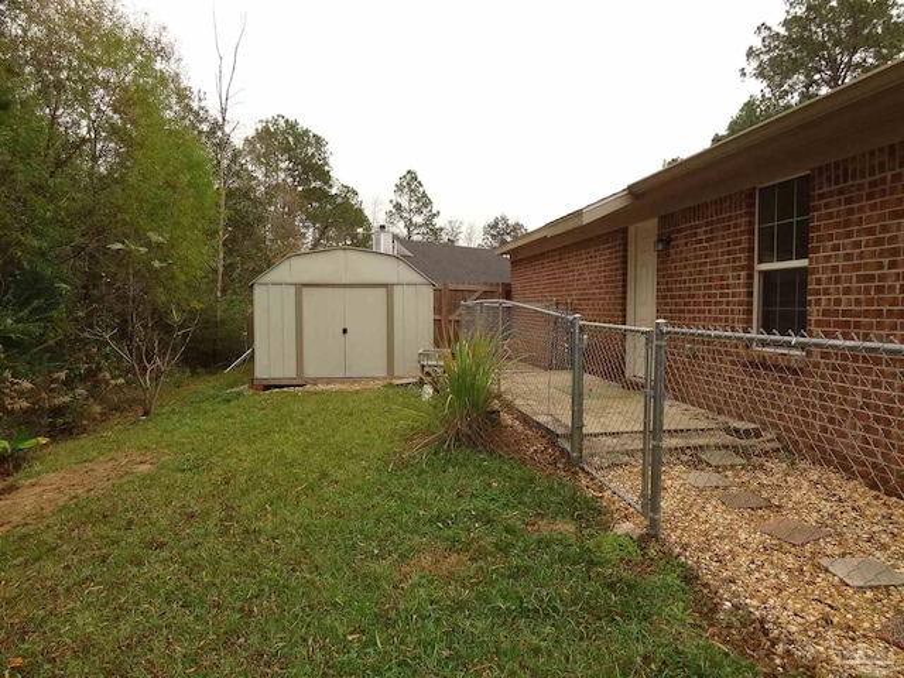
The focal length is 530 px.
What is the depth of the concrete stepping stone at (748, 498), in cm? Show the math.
Endpoints: (719, 498), (769, 502)
Physical span ~ 32.8 cm
Span in the image = sqrt((769 - 719)**2 + (502 - 498)**2) = 50 px
Distance = focal length * physical span / span in the image = 530 * 32.8 / 50 = 347.7 cm
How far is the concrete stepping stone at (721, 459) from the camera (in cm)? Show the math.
Endpoints: (700, 458), (743, 458)
Physical span ~ 33.9 cm
Span in the image = 743 - 700 = 43 px
Distance = focal length * physical span / span in the image = 530 * 33.9 / 43 = 417.8 cm
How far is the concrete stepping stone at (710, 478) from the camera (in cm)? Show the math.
Endpoints: (686, 480), (729, 480)
Physical span ~ 30.9 cm
Span in the image = 729 - 686 = 43 px
Distance = focal length * physical span / span in the image = 530 * 30.9 / 43 = 380.9 cm
